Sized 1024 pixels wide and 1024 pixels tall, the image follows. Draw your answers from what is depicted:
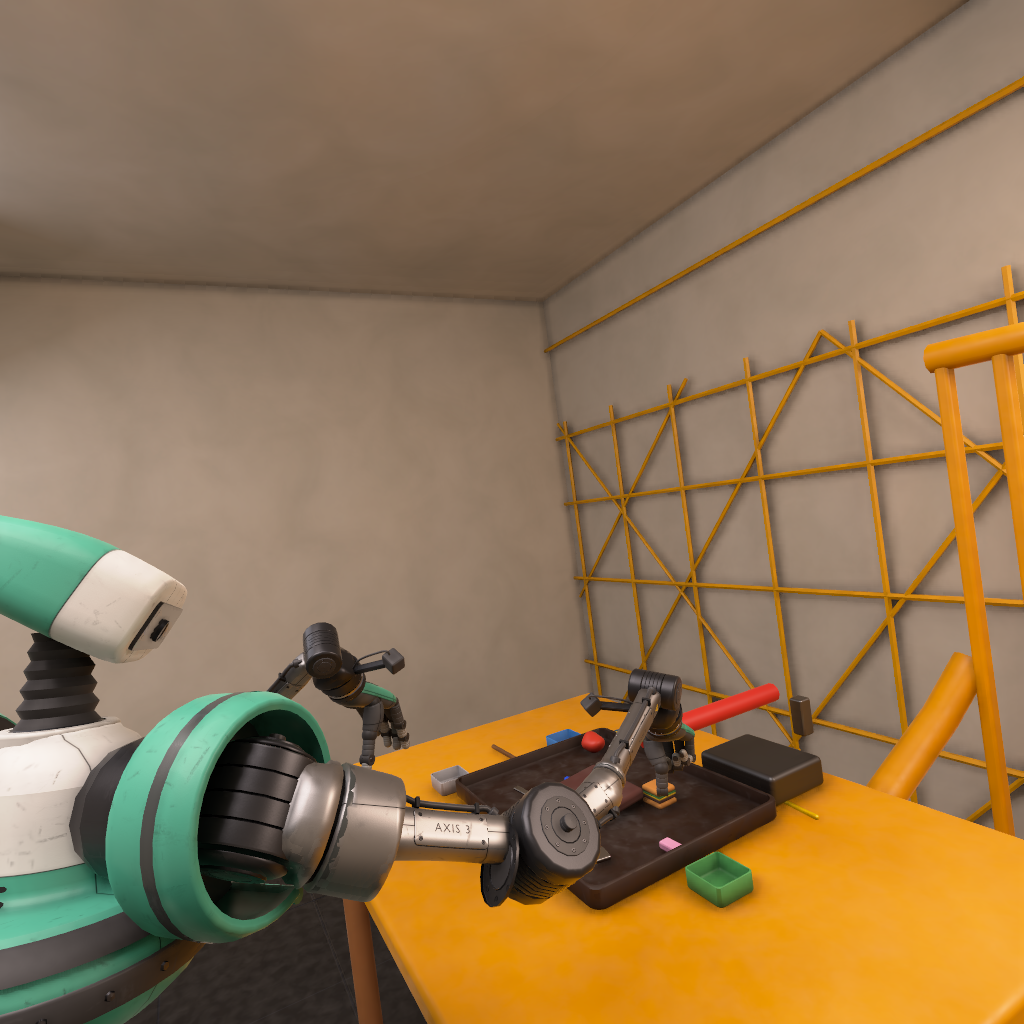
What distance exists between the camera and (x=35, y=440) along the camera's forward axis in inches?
91.83

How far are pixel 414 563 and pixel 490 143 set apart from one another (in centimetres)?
177.9

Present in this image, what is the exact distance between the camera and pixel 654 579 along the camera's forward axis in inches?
112.24

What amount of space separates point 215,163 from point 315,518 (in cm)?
141.5

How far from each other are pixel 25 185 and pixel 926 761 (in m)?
2.66

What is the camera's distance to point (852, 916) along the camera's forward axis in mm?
824

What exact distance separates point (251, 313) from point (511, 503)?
1479 millimetres

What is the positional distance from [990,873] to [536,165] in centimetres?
208.8

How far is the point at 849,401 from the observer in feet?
6.38

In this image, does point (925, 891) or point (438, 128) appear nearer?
point (925, 891)

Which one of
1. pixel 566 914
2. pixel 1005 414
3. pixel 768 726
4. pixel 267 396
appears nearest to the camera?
pixel 566 914

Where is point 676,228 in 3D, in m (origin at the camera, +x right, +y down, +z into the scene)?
(0.651, -1.122, 2.491)

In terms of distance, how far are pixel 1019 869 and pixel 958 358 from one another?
86.9 centimetres

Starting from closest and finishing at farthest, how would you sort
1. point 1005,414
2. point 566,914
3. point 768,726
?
point 566,914 → point 1005,414 → point 768,726

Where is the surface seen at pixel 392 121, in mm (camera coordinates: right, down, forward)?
(-328, -1073, 1729)

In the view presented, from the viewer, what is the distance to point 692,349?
8.168ft

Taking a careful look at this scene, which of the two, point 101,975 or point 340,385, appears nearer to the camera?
point 101,975

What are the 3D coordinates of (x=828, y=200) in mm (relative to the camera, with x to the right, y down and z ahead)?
(970, -955, 1930)

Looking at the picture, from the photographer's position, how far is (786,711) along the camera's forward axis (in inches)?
88.74

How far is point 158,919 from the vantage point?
18.26 inches

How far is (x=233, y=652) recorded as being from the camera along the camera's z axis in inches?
102.22

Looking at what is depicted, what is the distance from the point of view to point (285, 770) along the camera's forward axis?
527 millimetres
